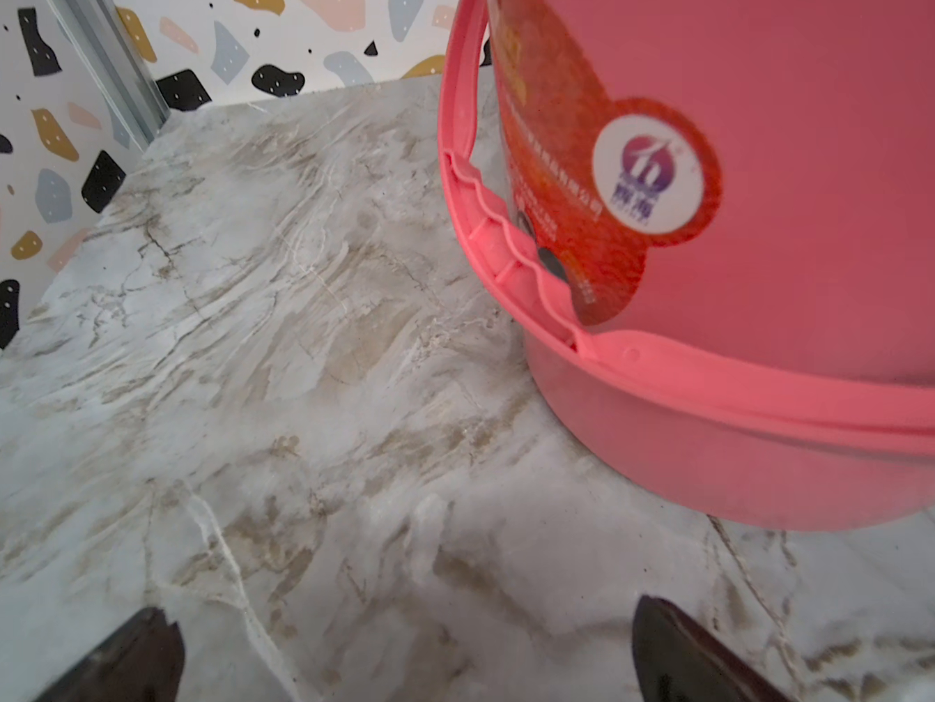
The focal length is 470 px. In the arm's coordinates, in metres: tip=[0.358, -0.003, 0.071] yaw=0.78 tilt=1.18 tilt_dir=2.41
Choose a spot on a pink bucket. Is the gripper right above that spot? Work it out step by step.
Pink bucket: at (835, 363)
Spot straight below the gripper: (437, 680)
Error right in the picture ≈ 0.080 m
Error up in the picture ≈ 0.029 m
Picture right, in the arm's axes = (cos(yaw), sin(yaw)) = (cos(0.78), sin(0.78)) = (0.711, 0.703)
Picture up, in the arm's axes = (-sin(yaw), cos(yaw)) = (-0.703, 0.711)
Move = error right · picture right + error up · picture up = 0.080 · (0.711, 0.703) + 0.029 · (-0.703, 0.711) = (0.036, 0.077) m
Goal = tip + move = (0.358, -0.003) + (0.036, 0.077) = (0.394, 0.074) m
Distance to move = √(0.036² + 0.077²) = 0.085 m
Lined up (within 0.02 m)? 0.085 ≥ 0.02, so no
